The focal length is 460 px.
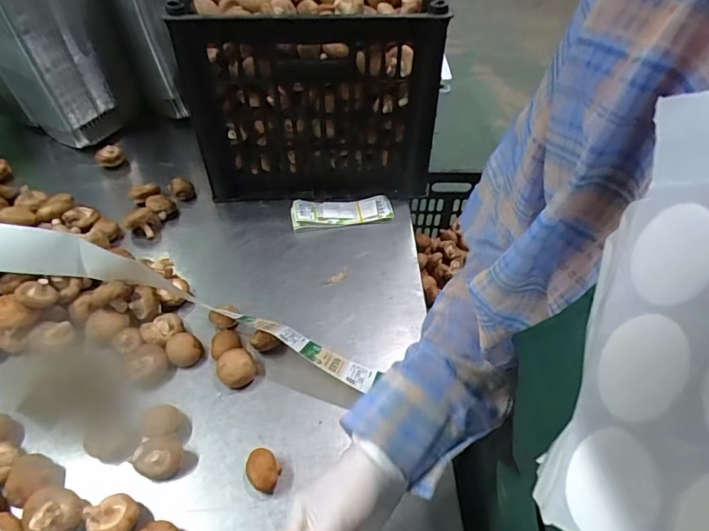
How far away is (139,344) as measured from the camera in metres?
0.565

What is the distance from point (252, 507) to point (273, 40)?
0.553 m

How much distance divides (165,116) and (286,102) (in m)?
0.372

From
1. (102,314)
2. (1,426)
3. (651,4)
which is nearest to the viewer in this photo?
(651,4)

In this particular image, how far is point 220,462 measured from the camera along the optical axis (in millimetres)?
501

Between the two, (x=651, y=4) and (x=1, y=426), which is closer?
(x=651, y=4)

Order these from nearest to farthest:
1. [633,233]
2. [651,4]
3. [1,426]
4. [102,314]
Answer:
[633,233] → [651,4] → [1,426] → [102,314]

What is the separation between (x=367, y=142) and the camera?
2.419 feet

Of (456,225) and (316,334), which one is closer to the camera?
(316,334)

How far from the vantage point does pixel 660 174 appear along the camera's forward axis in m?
0.113

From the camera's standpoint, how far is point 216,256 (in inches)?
27.60

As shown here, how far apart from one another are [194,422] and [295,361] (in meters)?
0.136

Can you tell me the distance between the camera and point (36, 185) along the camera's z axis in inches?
32.70

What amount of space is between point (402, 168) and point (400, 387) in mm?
494

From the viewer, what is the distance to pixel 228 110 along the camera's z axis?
656mm

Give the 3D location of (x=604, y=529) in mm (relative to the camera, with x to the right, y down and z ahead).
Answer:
(53, 56, 96)

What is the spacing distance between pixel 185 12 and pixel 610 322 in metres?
0.606

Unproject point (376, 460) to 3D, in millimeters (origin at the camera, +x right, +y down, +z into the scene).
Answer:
(17, 150, 350)

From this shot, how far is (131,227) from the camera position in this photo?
27.83 inches

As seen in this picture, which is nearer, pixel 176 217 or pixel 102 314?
pixel 102 314

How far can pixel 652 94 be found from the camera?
176 mm

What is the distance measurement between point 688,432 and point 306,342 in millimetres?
502

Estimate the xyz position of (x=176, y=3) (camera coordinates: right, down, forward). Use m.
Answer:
(-0.213, -0.313, 0.546)
